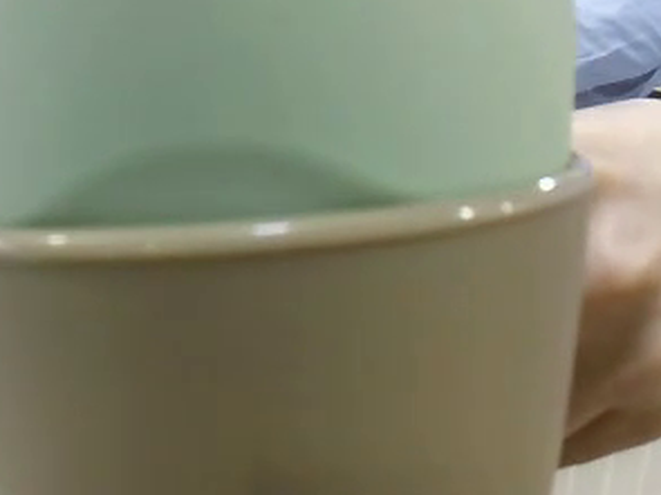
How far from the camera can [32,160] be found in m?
0.059

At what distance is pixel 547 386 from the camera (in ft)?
0.247

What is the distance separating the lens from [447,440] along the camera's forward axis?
6.8 cm

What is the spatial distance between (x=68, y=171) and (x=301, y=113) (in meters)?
0.018

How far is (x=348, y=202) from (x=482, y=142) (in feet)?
0.042

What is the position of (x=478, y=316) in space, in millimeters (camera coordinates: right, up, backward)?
(12, -6, -66)

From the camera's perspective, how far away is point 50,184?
60mm

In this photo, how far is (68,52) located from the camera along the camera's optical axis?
0.057m

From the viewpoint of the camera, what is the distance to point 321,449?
0.064 m

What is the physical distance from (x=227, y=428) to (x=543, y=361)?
0.101 ft

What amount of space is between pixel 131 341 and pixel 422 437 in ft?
0.084

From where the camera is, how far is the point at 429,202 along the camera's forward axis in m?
0.063

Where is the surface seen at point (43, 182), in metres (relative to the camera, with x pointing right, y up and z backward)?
(-0.022, 0.005, -0.060)

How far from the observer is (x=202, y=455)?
0.205 feet

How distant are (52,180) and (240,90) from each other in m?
0.016

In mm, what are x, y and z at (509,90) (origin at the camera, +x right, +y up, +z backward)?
(15, 13, -65)

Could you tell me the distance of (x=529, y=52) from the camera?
66 millimetres

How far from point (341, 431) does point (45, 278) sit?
2.6 cm
